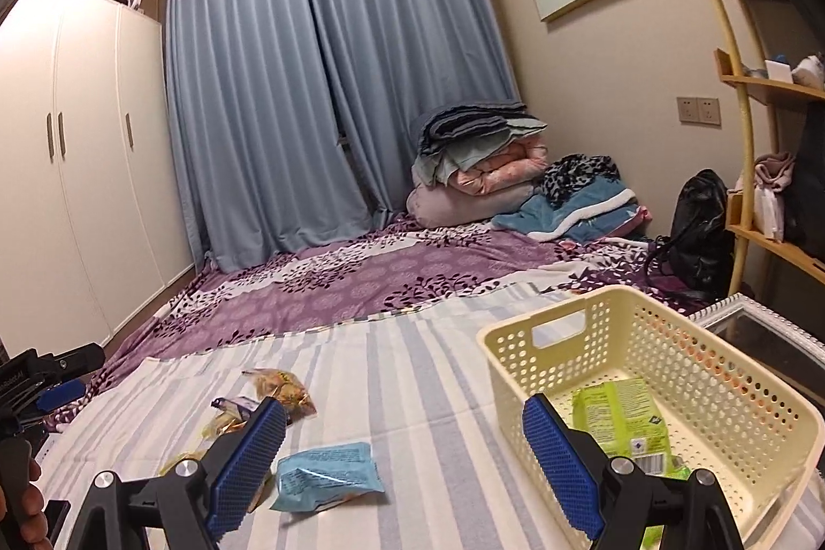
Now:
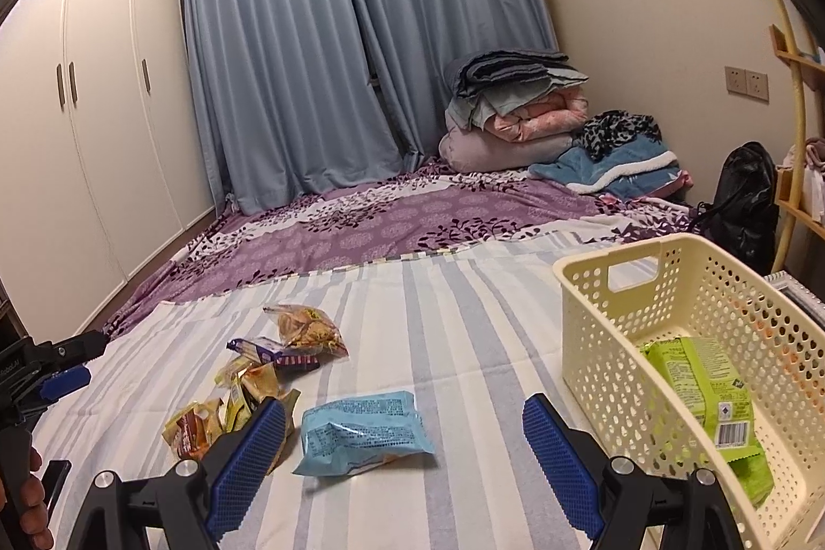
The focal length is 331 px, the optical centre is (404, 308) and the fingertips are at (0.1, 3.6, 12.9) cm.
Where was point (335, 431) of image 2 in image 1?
[303, 475]
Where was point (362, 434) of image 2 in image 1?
[324, 477]
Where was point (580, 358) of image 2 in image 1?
[508, 410]
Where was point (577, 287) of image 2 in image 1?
[499, 351]
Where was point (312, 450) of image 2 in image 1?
[285, 490]
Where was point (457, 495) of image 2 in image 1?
[404, 524]
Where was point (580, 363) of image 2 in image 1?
[510, 413]
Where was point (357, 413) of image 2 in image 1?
[321, 461]
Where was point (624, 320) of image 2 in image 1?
[555, 371]
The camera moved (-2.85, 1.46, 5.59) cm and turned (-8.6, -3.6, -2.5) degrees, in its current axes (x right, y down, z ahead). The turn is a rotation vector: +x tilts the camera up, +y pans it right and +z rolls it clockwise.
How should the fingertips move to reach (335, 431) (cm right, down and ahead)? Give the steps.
Match in image 1: (303, 475)
Lens distortion: too large to triangulate
Depth ≈ 22.5 cm
Right of the camera ≈ -5.0 cm
Down from the camera ≈ 9.0 cm
From the fingertips = (right, down, depth) - fingertips = (-5.0, 9.0, 22.5) - (0.1, 3.6, 12.9) = (-5.1, 5.4, 9.6) cm
Would closing now pinch that exact spot? no
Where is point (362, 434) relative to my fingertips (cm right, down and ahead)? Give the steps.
Match in image 1: (324, 477)
Lens distortion: too large to triangulate
Depth ≈ 22.1 cm
Right of the camera ≈ -3.0 cm
Down from the camera ≈ 9.0 cm
From the fingertips = (right, down, depth) - fingertips = (-3.0, 9.0, 22.1) - (0.1, 3.6, 12.9) = (-3.1, 5.4, 9.2) cm
Would closing now pinch that exact spot? no
